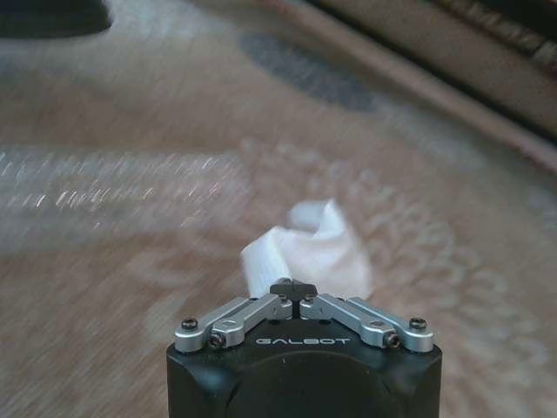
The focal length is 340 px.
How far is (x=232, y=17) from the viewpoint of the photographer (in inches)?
35.99

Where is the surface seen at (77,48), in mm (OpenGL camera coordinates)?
(-260, 215, -445)

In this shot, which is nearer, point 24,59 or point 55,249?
point 55,249

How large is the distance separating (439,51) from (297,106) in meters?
1.403

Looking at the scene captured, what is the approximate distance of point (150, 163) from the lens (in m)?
0.337

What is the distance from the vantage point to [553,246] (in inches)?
24.48

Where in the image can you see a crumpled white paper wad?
(306, 252)

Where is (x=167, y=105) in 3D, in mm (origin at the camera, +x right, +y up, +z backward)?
(-136, 135, -433)

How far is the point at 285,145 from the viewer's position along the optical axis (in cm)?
48.1

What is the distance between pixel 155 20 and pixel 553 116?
179.4 centimetres

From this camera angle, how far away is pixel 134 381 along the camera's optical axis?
190mm

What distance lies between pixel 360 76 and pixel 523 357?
0.873m

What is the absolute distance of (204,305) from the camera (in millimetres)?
244

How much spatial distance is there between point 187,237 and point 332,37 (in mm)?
1288

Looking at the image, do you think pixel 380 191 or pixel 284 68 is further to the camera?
pixel 284 68

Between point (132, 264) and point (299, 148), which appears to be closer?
point (132, 264)

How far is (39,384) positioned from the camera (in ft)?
0.565

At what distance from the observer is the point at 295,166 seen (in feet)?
1.470
